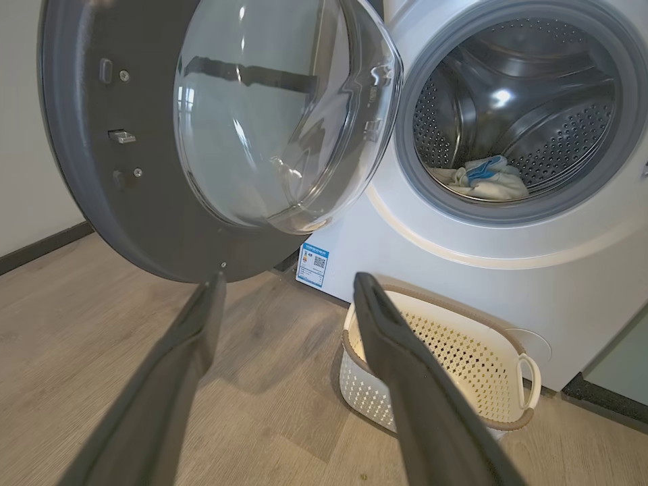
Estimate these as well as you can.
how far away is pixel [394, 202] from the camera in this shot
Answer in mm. Close to 653 mm.
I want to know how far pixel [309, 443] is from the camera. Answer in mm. Looks like 552 mm.
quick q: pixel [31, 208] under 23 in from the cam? Nope
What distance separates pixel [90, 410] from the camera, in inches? Around 21.4 in.
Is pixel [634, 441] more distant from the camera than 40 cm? Yep
